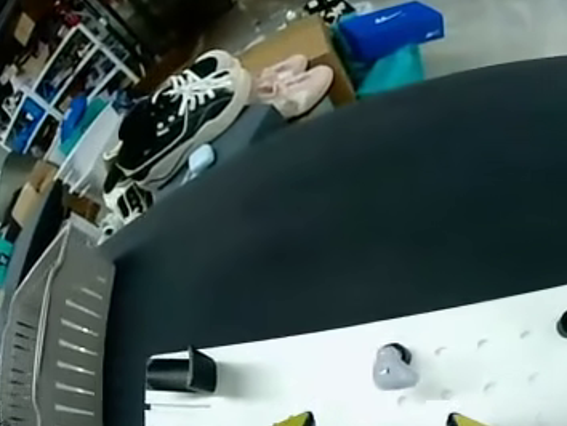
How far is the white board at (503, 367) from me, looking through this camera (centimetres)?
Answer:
10.7 centimetres
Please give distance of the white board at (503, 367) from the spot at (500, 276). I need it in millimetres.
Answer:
47 millimetres
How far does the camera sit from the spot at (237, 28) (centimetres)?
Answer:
336.3 centimetres
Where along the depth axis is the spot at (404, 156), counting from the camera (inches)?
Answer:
8.2 inches
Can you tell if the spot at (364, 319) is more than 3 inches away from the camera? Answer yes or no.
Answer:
Yes
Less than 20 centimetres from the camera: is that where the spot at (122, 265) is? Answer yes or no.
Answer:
No
